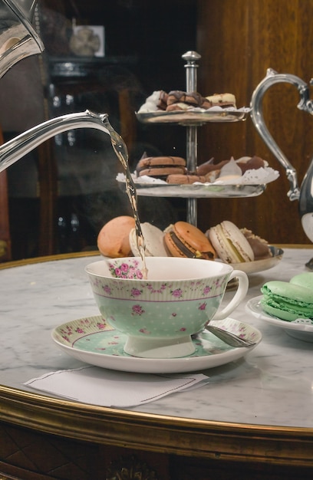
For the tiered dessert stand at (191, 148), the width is 18 centimeters.
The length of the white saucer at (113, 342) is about 15 centimeters.
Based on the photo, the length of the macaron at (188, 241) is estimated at 6 centimeters.
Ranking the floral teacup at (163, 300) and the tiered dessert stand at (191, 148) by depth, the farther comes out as the tiered dessert stand.
